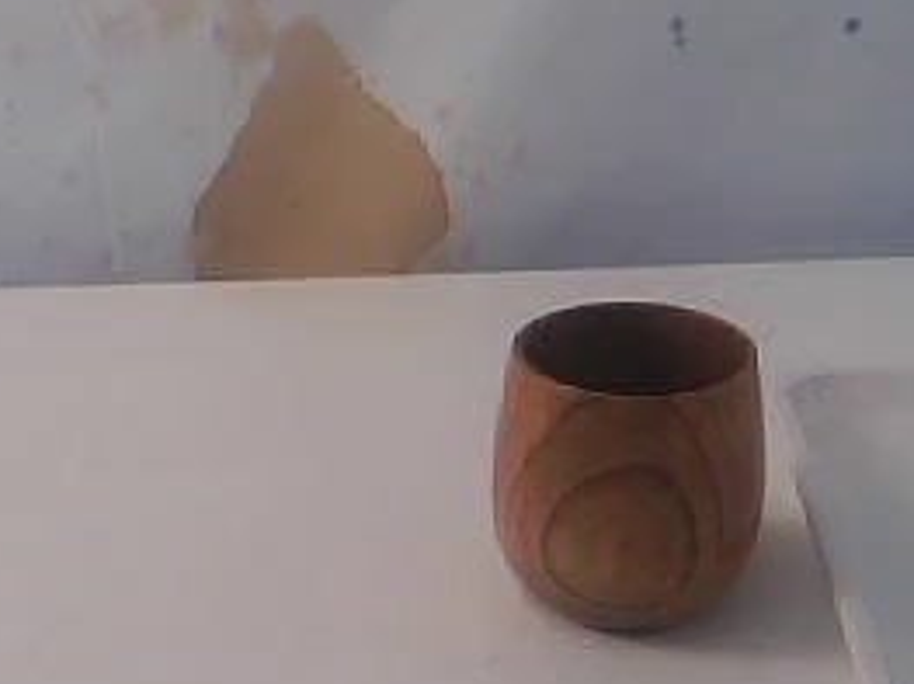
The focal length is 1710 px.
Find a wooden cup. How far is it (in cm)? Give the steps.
Location: (627, 446)
Edge pixels: (495, 466), (762, 466)
Size in pixels = 762 - 495 = 267 px
Real size ≈ 6.1 cm
Depth = focal length × real size / size in pixels = 1710 × 6.1 / 267 = 39.1 cm
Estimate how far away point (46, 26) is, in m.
0.611
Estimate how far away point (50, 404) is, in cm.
55.1
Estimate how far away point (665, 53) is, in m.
0.604
